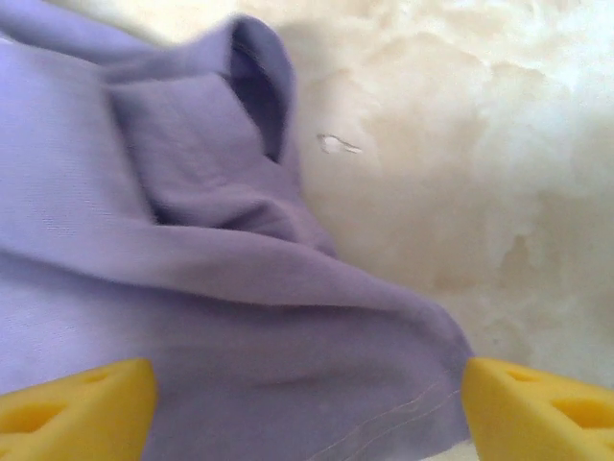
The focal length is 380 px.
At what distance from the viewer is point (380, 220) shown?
13.7cm

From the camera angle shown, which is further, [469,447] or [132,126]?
[469,447]

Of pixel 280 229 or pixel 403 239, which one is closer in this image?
pixel 280 229

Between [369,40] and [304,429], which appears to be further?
[369,40]

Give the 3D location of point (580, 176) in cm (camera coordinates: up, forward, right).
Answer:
(2.0, 13.0, 9.5)

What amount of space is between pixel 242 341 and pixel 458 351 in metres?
0.067

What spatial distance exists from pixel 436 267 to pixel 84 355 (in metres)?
0.110

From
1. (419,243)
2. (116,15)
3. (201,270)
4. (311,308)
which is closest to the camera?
(201,270)

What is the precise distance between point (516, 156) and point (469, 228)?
31mm

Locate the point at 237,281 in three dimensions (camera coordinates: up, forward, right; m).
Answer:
(-0.012, 0.093, -0.017)

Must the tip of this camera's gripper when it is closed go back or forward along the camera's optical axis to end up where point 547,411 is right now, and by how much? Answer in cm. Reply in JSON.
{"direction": "back", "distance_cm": 2.8}

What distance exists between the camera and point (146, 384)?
89mm

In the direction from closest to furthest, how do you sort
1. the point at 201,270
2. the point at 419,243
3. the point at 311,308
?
the point at 201,270, the point at 311,308, the point at 419,243

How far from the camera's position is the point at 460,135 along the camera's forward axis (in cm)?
13.7

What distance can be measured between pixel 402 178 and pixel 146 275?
0.093 meters

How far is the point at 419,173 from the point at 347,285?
5.7 cm

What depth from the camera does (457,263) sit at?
0.132 metres

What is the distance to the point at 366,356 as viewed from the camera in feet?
0.364

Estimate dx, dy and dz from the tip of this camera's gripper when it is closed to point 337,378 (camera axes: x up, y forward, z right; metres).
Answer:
(-0.007, 0.018, 0.008)

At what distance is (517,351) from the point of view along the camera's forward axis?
12.6 centimetres

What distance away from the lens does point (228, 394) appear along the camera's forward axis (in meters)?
0.106

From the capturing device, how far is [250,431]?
0.354 ft

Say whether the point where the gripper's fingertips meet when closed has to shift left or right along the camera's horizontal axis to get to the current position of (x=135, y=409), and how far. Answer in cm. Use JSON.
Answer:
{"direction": "left", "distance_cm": 3.9}

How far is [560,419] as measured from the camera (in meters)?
0.063

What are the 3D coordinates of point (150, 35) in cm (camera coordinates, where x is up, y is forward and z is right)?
(8.4, 15.7, -6.6)

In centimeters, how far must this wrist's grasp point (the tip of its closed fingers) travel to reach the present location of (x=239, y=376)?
2.3

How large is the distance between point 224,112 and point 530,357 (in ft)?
0.416
